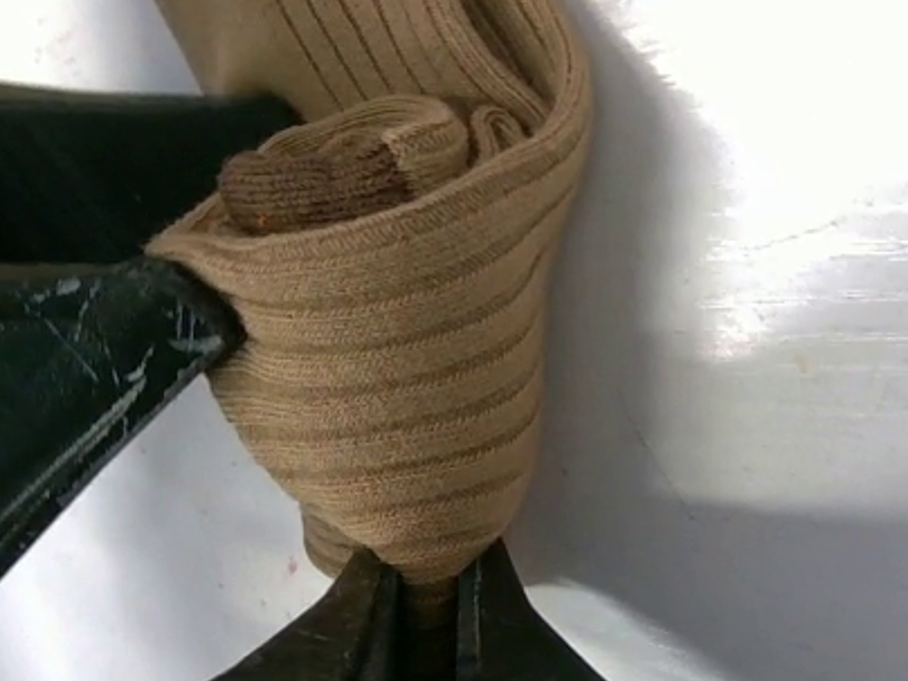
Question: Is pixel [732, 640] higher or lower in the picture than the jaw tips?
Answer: lower

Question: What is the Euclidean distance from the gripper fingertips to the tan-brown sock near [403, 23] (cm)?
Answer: 8cm

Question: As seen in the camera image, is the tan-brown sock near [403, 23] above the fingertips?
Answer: yes

